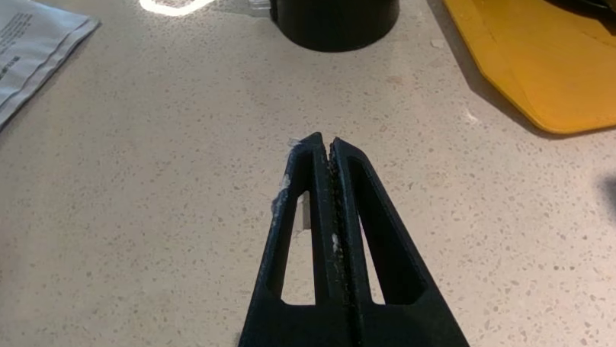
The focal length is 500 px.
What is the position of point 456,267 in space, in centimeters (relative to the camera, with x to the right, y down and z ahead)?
(11.2, 7.1, 38.2)

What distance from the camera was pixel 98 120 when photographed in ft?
1.64

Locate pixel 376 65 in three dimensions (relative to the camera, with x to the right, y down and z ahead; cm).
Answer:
(7.0, -11.0, 50.9)

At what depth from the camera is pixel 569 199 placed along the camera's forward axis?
406mm

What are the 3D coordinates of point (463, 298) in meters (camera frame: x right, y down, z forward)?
(0.113, 0.091, 0.368)

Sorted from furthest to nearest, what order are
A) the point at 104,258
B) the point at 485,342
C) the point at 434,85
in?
the point at 434,85, the point at 104,258, the point at 485,342

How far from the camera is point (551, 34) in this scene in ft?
1.66

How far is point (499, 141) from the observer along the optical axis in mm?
444

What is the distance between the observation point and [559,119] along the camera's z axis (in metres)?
0.45

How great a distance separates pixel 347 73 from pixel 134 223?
0.831ft

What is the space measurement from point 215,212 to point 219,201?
11 millimetres

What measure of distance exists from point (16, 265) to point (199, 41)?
297 millimetres

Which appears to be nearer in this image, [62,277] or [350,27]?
[62,277]

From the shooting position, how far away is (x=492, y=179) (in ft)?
1.39

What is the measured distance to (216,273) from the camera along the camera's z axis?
1.302 feet

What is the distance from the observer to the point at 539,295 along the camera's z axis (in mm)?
366

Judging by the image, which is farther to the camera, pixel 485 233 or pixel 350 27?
pixel 350 27

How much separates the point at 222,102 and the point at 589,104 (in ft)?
1.12

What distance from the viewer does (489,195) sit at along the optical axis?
41.4 centimetres

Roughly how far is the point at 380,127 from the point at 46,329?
1.090 ft

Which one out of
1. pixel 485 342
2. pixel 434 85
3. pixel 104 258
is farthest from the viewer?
pixel 434 85

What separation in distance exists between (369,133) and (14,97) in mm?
381
